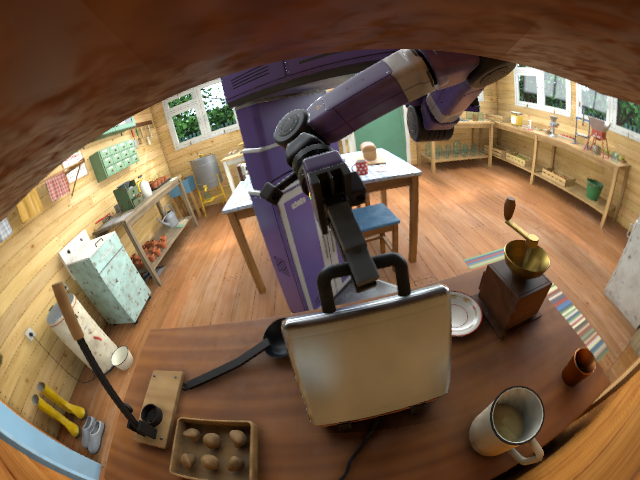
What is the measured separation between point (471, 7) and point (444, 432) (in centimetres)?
50.5

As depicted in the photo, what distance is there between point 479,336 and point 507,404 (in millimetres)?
188

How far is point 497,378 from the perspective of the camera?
33.4 centimetres

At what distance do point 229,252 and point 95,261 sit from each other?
1.40 meters

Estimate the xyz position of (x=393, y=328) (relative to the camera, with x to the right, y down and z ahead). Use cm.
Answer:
(8.4, 10.1, 26.1)

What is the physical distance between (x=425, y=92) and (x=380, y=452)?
0.56 metres

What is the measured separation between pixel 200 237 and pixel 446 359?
3.22 meters

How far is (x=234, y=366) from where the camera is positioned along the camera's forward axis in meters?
0.46

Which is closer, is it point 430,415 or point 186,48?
point 186,48

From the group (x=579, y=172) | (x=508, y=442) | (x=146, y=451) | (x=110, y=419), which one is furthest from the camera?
(x=579, y=172)

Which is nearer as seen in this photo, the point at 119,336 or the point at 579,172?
the point at 119,336

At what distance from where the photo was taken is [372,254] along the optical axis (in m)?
2.06

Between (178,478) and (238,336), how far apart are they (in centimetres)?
37.8

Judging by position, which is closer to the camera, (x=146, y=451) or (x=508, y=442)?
(x=508, y=442)

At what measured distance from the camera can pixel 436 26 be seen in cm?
9.4

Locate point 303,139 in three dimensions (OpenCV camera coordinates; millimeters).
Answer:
(-24, -145, 335)

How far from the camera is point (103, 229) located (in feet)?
5.77

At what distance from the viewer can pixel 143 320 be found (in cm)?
176.2

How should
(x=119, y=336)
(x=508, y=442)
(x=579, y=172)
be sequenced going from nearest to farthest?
(x=508, y=442)
(x=119, y=336)
(x=579, y=172)

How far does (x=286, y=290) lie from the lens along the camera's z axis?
1261mm

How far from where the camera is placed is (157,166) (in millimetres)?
3205

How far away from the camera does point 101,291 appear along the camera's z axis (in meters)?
1.48

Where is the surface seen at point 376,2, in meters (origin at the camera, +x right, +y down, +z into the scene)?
(0.024, -0.099, 0.066)
